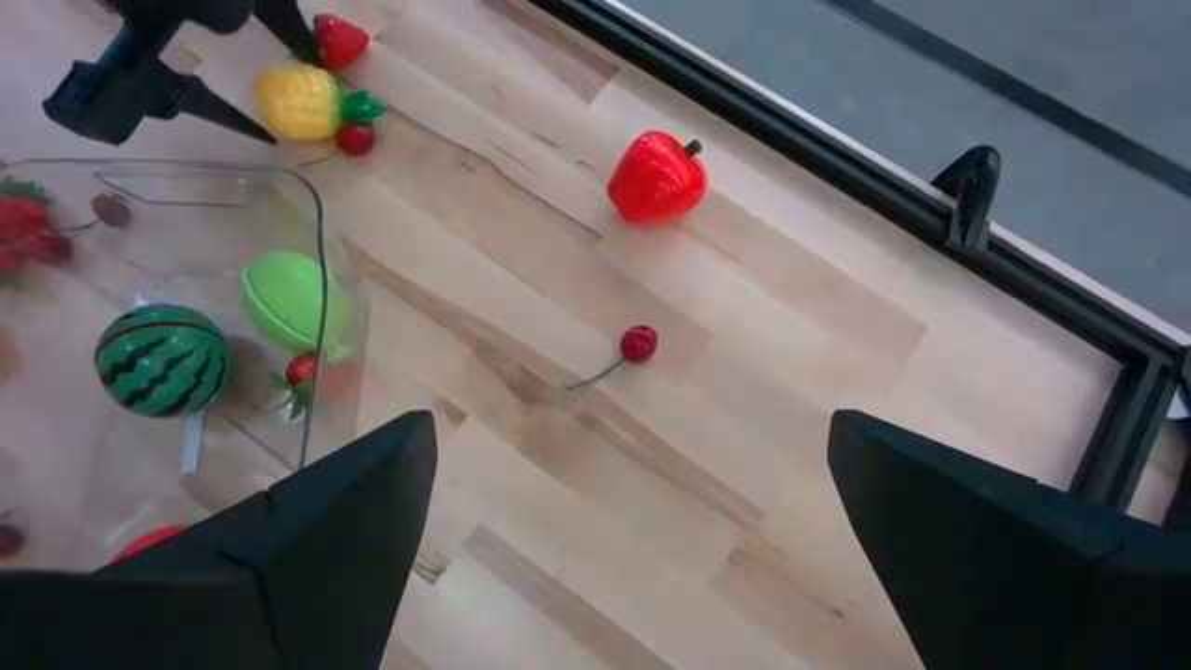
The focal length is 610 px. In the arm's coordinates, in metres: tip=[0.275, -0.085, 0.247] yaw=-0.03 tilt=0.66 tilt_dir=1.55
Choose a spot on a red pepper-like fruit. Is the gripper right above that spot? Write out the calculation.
Red pepper-like fruit: pixel (659, 177)
Spot straight below the gripper: (615, 495)
Gap right in the picture ≈ 0.027 m
Gap up in the picture ≈ 0.184 m
Picture right, in the arm's axes = (cos(yaw), sin(yaw)) = (cos(-0.03), sin(-0.03)) = (1.000, -0.030)
Picture up, in the arm's axes = (-sin(yaw), cos(yaw)) = (0.030, 1.000)
Move = gap right × picture right + gap up × picture up = 0.027 × (1.000, -0.030) + 0.184 × (0.030, 1.000) = (0.033, 0.183) m
Target = tip + move = (0.275, -0.085) + (0.033, 0.183) = (0.308, 0.098) m
Distance to move = √(0.033² + 0.183²) = 0.186 m
Lined up (within 0.02 m)? 0.186 ≥ 0.02, so no
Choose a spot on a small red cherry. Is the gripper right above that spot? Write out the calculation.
Small red cherry: pixel (358, 133)
Spot straight below the gripper: (615, 495)
Gap right in the picture ≈ -0.172 m
Gap up in the picture ≈ 0.235 m
Picture right, in the arm's axes = (cos(yaw), sin(yaw)) = (cos(-0.03), sin(-0.03)) = (1.000, -0.030)
Picture up, in the arm's axes = (-sin(yaw), cos(yaw)) = (0.030, 1.000)
Move = gap right × picture right + gap up × picture up = -0.172 × (1.000, -0.030) + 0.235 × (0.030, 1.000) = (-0.165, 0.240) m
Target = tip + move = (0.275, -0.085) + (-0.165, 0.240) = (0.110, 0.155) m
Distance to move = √((-0.165)² + 0.240²) = 0.291 m
Lined up (within 0.02 m)? 0.291 ≥ 0.02, so no
